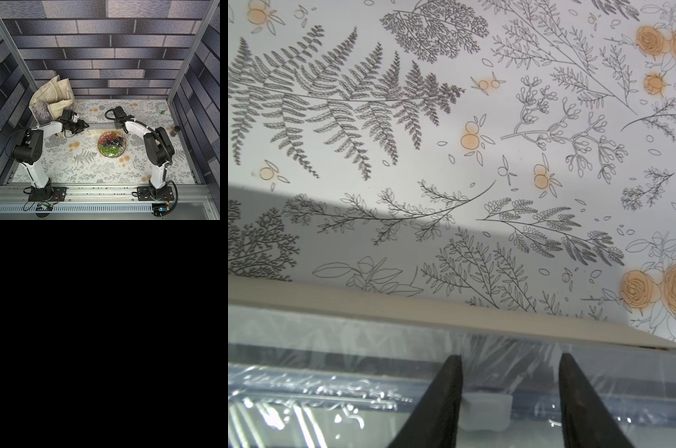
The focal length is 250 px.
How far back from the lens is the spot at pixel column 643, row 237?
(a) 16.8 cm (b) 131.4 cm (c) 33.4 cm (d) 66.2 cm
a

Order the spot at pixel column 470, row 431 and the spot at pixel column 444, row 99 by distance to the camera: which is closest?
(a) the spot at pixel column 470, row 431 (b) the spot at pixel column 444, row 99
a

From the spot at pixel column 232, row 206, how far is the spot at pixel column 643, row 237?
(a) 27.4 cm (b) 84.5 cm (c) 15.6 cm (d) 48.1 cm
a

